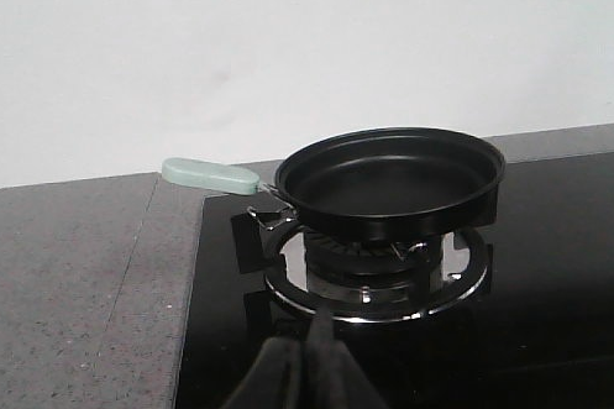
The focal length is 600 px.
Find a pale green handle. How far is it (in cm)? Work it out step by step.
Location: (182, 172)
Opposite edges: (163, 169), (258, 183)
Span in the image = sqrt((258 - 163)^2 + (183 - 169)^2) = 96 px
Physical span ≈ 6.2 cm
Distance from the camera = focal length * physical span / span in the image = 600 * 6.2 / 96 = 38.8 cm
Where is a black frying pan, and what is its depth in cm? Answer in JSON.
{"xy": [393, 184], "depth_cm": 49.8}
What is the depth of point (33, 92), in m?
0.672
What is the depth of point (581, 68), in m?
0.721
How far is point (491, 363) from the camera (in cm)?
37.6
